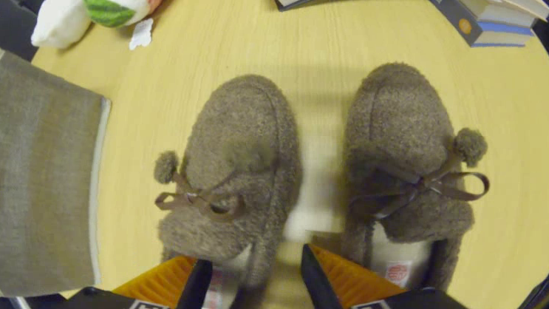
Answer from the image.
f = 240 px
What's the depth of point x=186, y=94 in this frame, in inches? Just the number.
8.6
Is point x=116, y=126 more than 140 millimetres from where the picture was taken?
Yes
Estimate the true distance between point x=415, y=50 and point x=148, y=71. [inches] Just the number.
11.8
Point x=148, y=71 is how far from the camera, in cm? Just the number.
23.5
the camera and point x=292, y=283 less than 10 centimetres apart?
No
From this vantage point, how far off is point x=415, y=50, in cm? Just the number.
19.2
